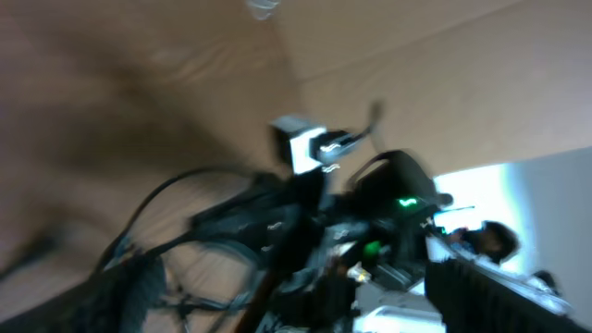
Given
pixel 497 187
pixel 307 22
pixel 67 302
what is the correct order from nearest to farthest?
pixel 67 302 → pixel 307 22 → pixel 497 187

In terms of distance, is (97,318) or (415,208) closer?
(97,318)

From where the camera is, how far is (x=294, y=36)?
90.4cm

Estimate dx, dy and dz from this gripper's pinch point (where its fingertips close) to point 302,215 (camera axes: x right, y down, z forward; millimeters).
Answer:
(5, 8, 163)

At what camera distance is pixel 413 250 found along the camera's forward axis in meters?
0.310

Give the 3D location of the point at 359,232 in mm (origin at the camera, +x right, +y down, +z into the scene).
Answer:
(61, 66, 301)

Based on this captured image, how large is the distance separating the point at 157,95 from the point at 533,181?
3.895 m

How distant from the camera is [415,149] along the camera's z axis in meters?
0.919

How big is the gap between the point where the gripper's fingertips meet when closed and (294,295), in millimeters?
450

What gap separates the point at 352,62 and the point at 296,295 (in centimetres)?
66.5

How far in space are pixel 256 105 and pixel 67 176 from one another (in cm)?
42.6

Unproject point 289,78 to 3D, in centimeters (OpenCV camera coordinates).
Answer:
(-2.5, -26.3, 88.8)

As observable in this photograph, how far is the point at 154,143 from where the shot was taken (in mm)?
399

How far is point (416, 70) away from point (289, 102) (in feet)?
1.206

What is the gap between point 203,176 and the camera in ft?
1.533

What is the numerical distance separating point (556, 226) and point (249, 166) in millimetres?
3984

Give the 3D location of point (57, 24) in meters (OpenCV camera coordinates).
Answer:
(-0.258, -0.152, 0.317)

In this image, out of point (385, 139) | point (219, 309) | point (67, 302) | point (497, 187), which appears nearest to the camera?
point (67, 302)

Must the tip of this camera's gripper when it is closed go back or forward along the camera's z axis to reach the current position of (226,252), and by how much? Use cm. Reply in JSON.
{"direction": "forward", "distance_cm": 14.5}

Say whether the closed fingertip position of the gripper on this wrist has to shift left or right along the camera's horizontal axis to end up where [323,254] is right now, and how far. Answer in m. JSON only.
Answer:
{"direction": "right", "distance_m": 0.022}

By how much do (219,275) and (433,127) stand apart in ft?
2.377

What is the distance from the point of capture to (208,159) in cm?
48.9

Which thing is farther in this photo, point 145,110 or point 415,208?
point 145,110

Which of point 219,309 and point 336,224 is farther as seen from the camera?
point 219,309

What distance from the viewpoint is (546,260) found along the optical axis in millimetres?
3367

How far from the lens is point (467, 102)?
2.713ft

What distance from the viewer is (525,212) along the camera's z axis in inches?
129.51
